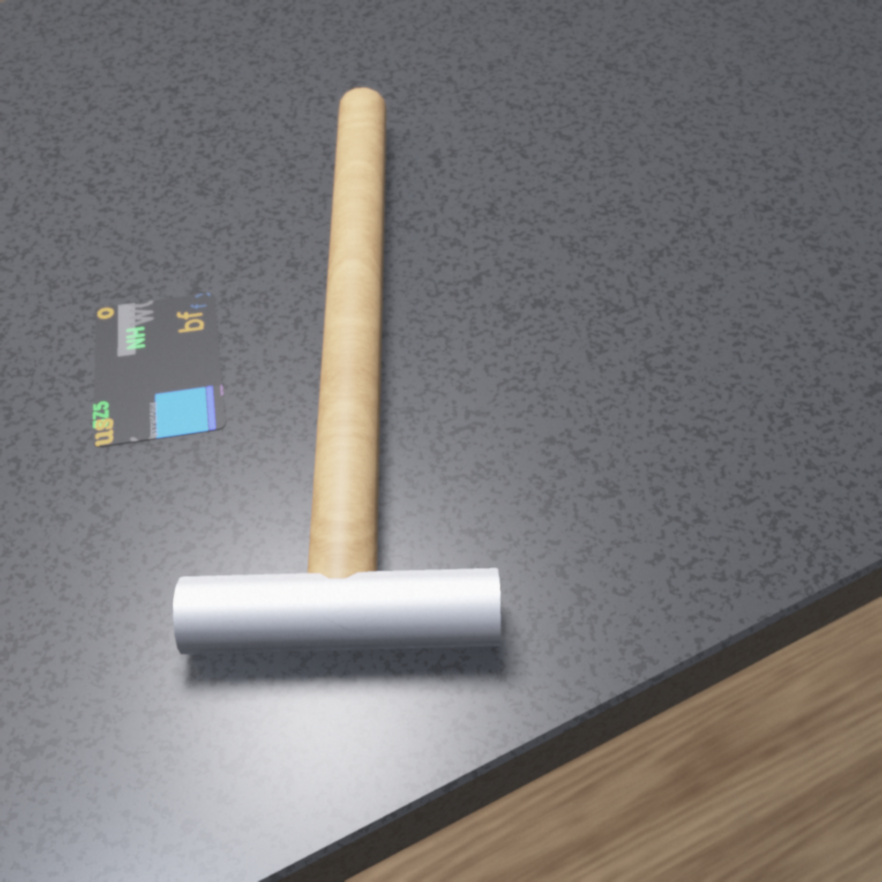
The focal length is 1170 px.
The distance between the lens and the card at x=157, y=370 is 51 centimeters.
The distance between the lens and the hammer at x=345, y=473 is 43 centimeters.
The distance between the lens and the surface at x=18, y=629 is 42 centimeters.
